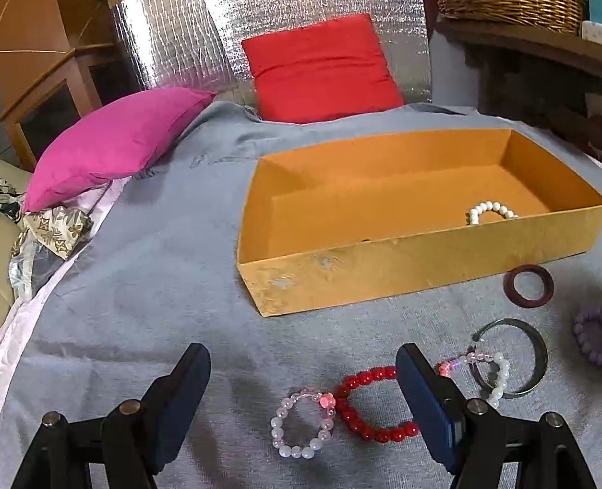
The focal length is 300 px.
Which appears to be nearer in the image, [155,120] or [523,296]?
[523,296]

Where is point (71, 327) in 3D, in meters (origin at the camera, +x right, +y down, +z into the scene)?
(-0.295, 0.098, 0.281)

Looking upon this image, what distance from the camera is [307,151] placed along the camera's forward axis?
1.161 ft

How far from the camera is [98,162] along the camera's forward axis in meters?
0.389

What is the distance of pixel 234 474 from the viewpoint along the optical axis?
14.4 cm

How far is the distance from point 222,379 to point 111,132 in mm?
453

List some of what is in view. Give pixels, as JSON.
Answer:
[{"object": "clear-pink bracelet", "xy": [301, 423]}, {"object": "maroon ring", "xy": [529, 285]}, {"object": "red bracelet", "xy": [372, 406]}, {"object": "white bracelet", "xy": [490, 211]}, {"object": "grey metal bangle", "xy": [520, 355]}, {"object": "pastel bracelet", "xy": [486, 370]}]

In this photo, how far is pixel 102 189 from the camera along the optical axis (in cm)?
51.7

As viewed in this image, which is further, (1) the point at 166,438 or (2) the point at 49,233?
(2) the point at 49,233

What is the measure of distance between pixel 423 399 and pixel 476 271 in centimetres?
17.7

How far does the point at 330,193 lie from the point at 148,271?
9.86 inches

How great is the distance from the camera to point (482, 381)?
153 millimetres

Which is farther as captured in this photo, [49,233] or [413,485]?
[49,233]

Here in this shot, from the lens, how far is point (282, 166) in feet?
1.200

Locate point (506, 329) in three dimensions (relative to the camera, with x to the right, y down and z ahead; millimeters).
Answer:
(158, 62, 178)

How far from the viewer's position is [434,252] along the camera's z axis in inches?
7.92

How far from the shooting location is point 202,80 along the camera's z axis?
84.5 centimetres

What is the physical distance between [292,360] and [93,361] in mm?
215
